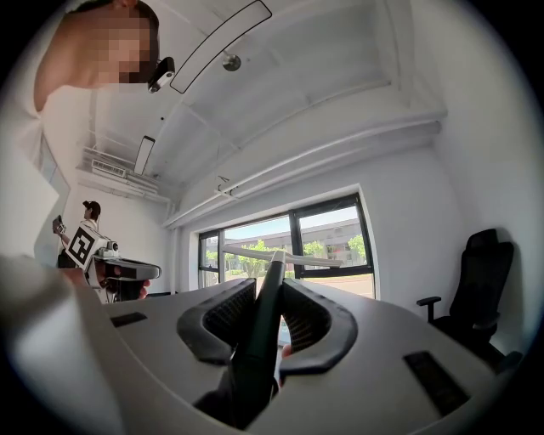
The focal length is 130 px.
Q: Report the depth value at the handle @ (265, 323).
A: 7.4 cm.
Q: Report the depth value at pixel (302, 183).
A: 152.9 cm.
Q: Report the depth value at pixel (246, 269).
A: 221.5 cm.
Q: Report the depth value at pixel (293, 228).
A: 176.4 cm.
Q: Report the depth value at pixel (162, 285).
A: 268.2 cm.
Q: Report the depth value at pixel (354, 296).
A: 6.1 cm.
